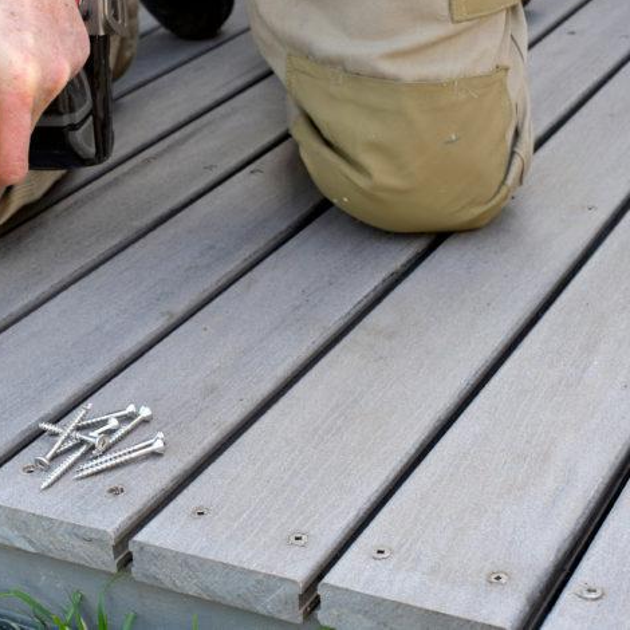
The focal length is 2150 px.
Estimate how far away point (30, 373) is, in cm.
125.8
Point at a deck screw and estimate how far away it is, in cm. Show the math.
Pixel: (126, 457)
Edge pixels: (77, 477), (164, 443)
Size in pixels = √((164 - 77)² + (477 - 443)²) = 93 px
True size ≈ 5.1 cm
Depth = focal length · true size / size in pixels = 2150 · 5.1 / 93 = 117.9 cm
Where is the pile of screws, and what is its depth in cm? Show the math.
Pixel: (97, 443)
Edge pixels: (34, 461), (164, 434)
Size in pixels = √((164 - 34)² + (461 - 434)²) = 133 px
True size ≈ 7.3 cm
Depth = focal length · true size / size in pixels = 2150 · 7.3 / 133 = 118.0 cm
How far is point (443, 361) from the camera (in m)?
1.23
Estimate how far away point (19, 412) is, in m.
1.22
